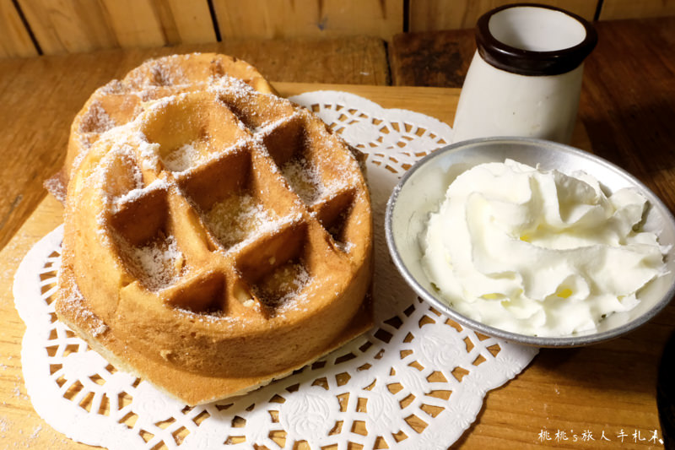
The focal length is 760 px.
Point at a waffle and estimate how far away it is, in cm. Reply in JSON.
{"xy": [218, 241], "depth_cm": 24.1}
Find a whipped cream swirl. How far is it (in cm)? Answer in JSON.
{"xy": [538, 249], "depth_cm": 22.9}
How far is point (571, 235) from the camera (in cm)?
24.0
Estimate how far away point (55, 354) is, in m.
0.256
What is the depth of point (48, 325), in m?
0.263
